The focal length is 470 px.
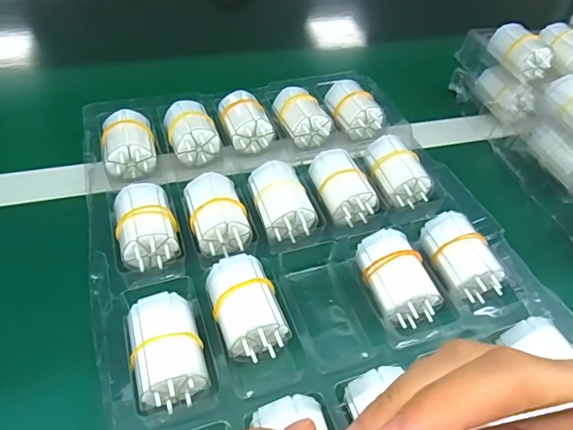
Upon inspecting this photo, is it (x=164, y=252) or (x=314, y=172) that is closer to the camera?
(x=164, y=252)

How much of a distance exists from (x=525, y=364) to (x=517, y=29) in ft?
1.427

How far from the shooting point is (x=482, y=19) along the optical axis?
1.654 m

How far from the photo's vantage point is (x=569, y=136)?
0.398m

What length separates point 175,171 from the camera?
399 mm

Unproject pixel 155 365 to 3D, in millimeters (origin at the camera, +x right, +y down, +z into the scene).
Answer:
(-71, 81, 254)

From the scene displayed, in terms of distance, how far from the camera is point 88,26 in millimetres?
1554

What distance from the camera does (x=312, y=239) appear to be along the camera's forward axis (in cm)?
35.4

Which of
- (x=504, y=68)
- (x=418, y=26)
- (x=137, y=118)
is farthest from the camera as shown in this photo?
(x=418, y=26)

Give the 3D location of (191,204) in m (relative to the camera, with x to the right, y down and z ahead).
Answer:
(-0.070, -0.008, 0.347)

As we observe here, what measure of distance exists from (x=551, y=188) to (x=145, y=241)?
0.341 m

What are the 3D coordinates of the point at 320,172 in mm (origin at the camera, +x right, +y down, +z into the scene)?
(28, -35, 381)

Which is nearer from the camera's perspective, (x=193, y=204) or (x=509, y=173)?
(x=193, y=204)

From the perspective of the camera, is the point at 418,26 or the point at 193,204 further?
the point at 418,26

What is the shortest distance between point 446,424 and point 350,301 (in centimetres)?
20.5

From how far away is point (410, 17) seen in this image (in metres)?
2.056

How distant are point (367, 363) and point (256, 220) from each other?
125 mm

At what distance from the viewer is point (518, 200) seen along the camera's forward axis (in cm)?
42.0

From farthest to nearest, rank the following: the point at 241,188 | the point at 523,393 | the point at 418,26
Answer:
the point at 418,26 → the point at 241,188 → the point at 523,393

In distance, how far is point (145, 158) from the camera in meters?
0.375

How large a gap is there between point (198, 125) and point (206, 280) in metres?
0.147

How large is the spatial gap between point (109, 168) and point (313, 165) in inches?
6.45

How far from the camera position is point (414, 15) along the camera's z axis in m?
2.025
